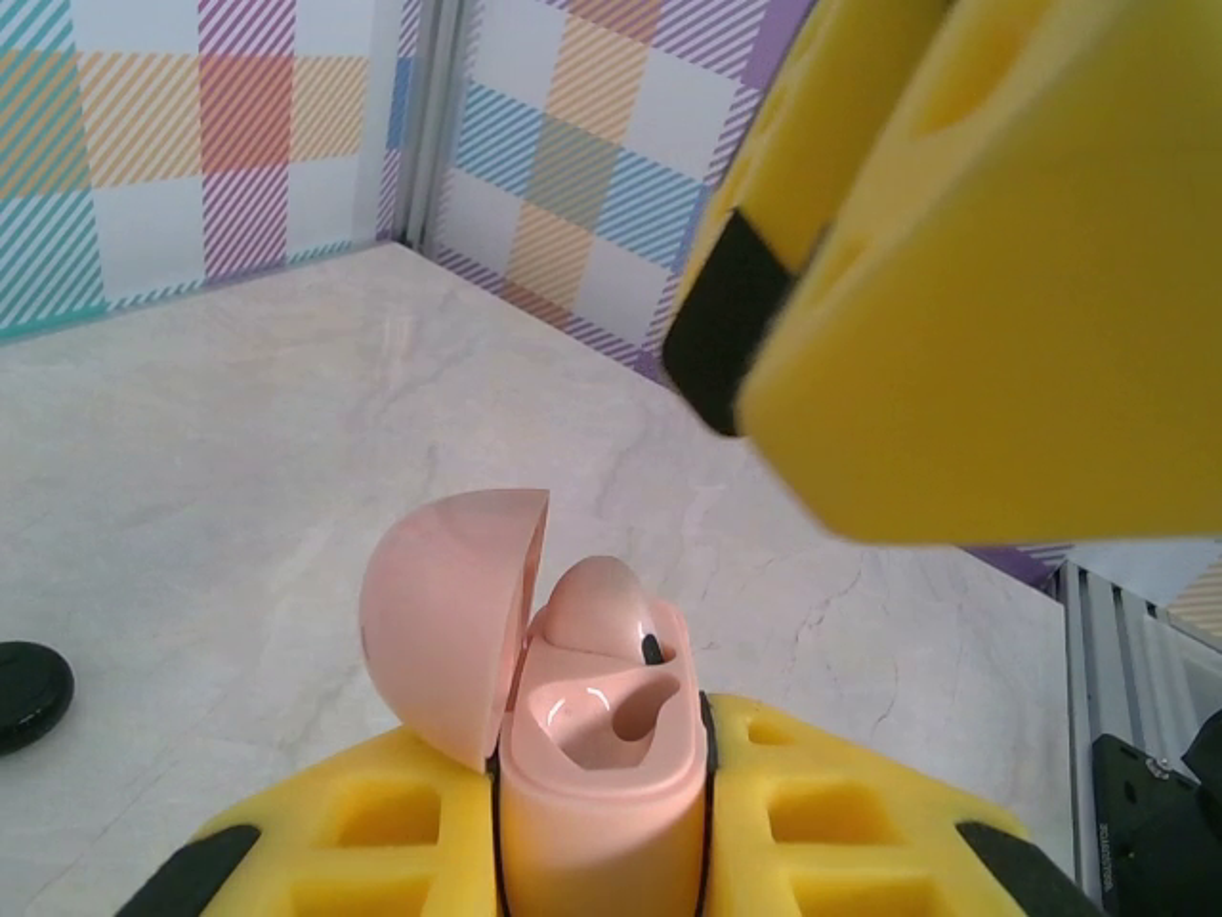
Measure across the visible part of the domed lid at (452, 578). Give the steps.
Real size ≈ 2.5 cm
Edge pixels: (410, 727), (477, 492)
Apparent size = √((477 − 410)² + (727 − 492)²) = 244 px
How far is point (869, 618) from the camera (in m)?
0.52
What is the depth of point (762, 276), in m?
0.09
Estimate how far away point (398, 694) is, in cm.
6.7
